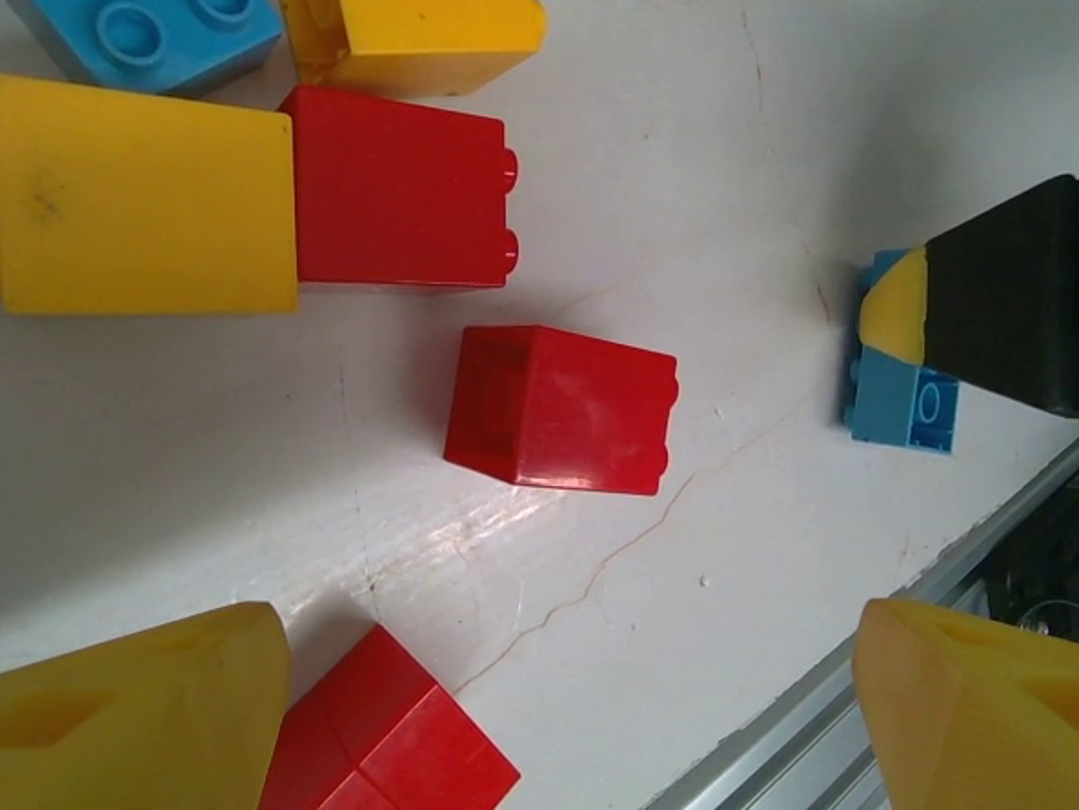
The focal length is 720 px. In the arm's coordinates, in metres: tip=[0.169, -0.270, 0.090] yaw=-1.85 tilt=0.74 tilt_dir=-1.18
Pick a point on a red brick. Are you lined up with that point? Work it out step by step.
Red brick: at (563, 406)
Spot straight below the gripper: (369, 530)
Error right in the picture: about 0.029 m
Error up in the picture: about 0.027 m
Picture right, in the arm's axes = (cos(yaw), sin(yaw)) = (cos(-1.85), sin(-1.85)) = (-0.276, -0.961)
Picture up, in the arm's axes = (-sin(yaw), cos(yaw)) = (0.961, -0.276)
Move = error right * picture right + error up * picture up = 0.029 * (-0.276, -0.961) + 0.027 * (0.961, -0.276) = (0.018, -0.035) m
Goal = tip + move = (0.169, -0.270) + (0.018, -0.035) = (0.187, -0.305) m
Distance to move = sqrt(0.018^2 + (-0.035)^2) = 0.039 m
Lined up (within 0.02 m)? 0.039 >= 0.02, so no
